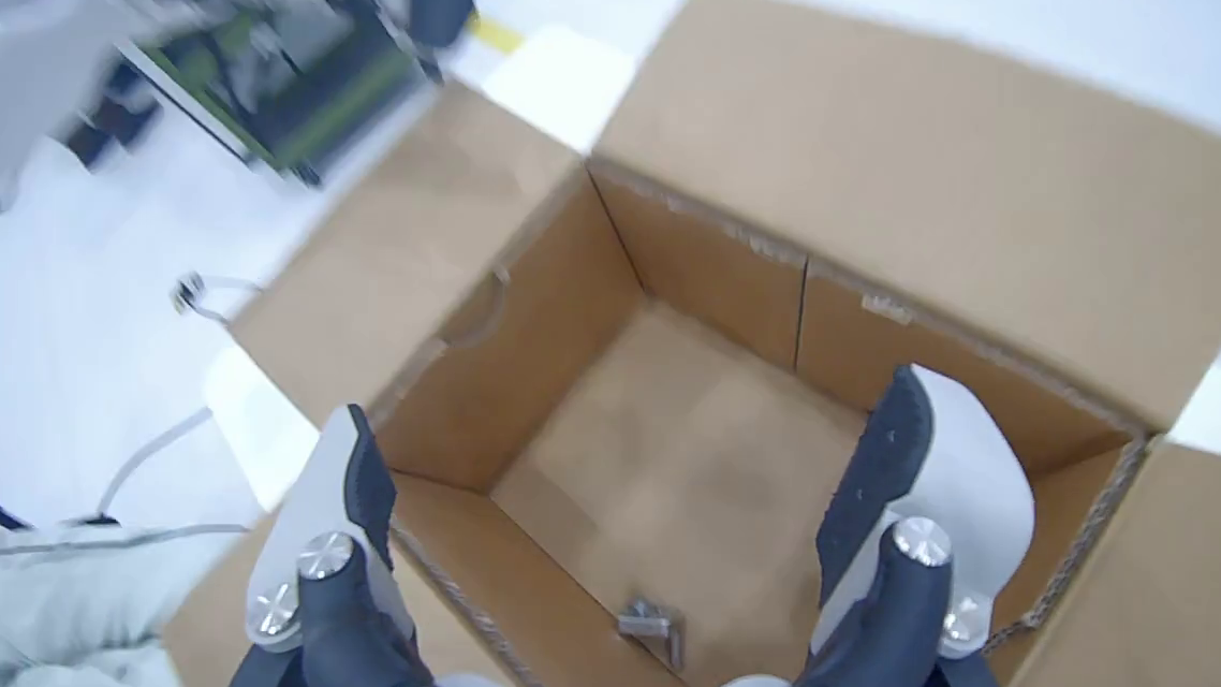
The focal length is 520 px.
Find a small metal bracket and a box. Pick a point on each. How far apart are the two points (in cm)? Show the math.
Small metal bracket: at (659, 629), depth ≈ 33.9 cm
Box: at (616, 374), depth ≈ 42.6 cm
Difference in the image plane ≈ 17.4 cm
Depth difference = 42.6 - 33.9 = 8.7 cm
Total distance = √(difference in the image plane² + depth difference²) = √(17.4² + 8.7²) = 19.5 cm
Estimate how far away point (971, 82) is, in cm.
22.8
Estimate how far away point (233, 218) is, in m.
1.628
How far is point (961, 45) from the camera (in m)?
0.231
